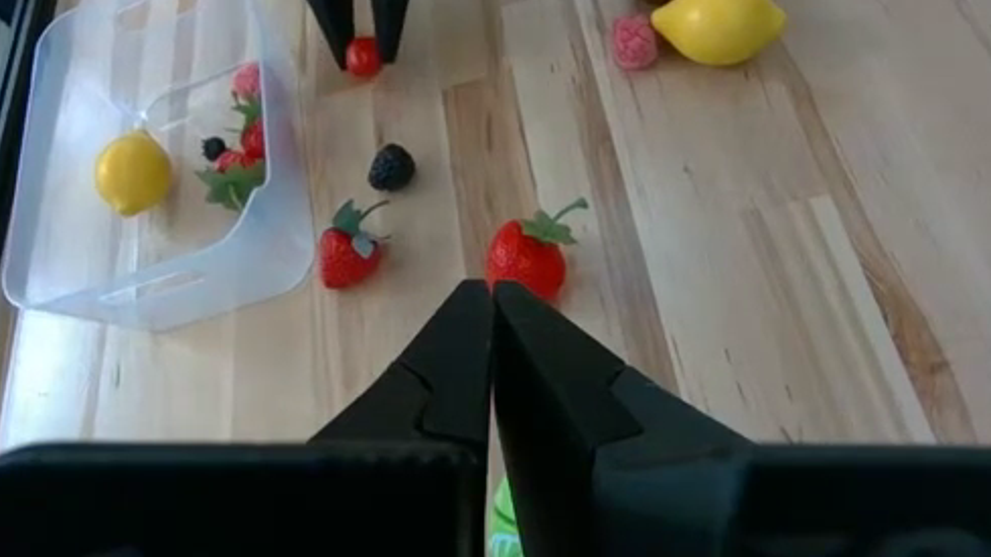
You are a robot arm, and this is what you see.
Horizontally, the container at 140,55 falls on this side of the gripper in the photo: left
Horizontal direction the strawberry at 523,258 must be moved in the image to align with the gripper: left.
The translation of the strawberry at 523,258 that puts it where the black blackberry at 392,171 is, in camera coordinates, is 6.3 cm left, 4.1 cm up and 5.6 cm forward.
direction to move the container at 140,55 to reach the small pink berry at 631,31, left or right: right
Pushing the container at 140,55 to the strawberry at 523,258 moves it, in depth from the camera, closer
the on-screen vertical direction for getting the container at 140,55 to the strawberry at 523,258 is down
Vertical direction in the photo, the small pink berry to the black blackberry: down.
